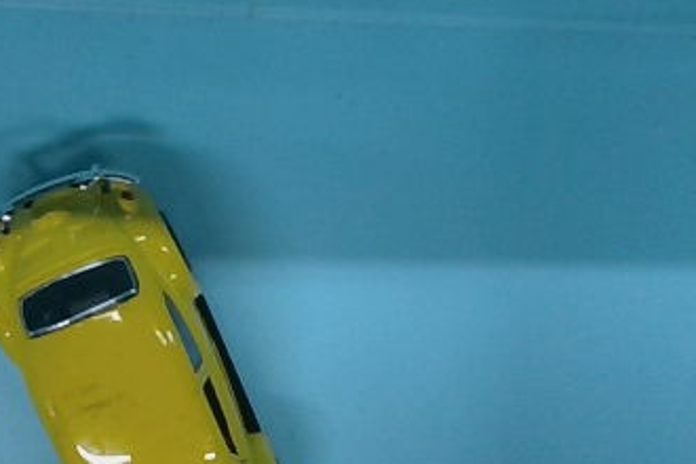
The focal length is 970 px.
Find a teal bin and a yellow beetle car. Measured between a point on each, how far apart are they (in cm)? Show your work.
Teal bin: at (557, 207), depth ≈ 24.0 cm
Yellow beetle car: at (93, 300), depth ≈ 19.9 cm
Difference in the image plane ≈ 10.8 cm
Depth difference = 24.0 - 19.9 = 4.1 cm
Straight-line distance = √(difference in the image plane² + depth difference²) = √(10.8² + 4.1²) = 11.6 cm
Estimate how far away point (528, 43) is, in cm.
23.1
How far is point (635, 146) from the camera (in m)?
0.24
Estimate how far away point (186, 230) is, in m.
0.23
